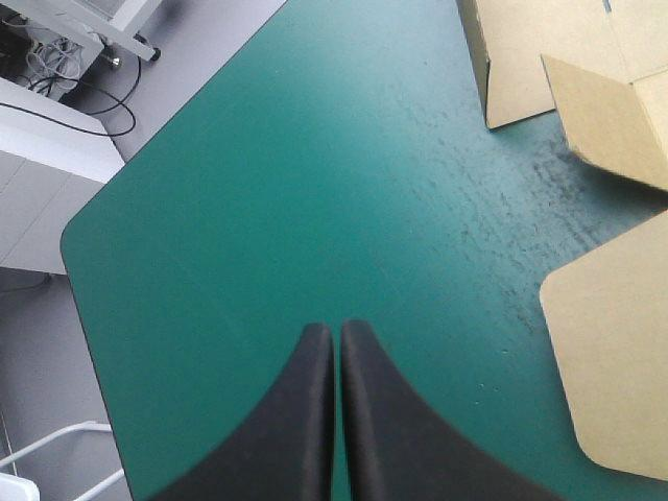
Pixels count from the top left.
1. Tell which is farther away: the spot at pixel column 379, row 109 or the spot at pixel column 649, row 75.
the spot at pixel column 379, row 109
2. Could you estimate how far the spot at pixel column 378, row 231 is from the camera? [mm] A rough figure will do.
446 mm
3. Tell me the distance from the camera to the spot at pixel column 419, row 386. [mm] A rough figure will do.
402 mm
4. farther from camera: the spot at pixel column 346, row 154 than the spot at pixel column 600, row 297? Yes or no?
yes
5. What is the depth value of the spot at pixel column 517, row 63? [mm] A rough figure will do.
415 mm
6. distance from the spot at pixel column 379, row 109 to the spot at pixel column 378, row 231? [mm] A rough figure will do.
114 mm
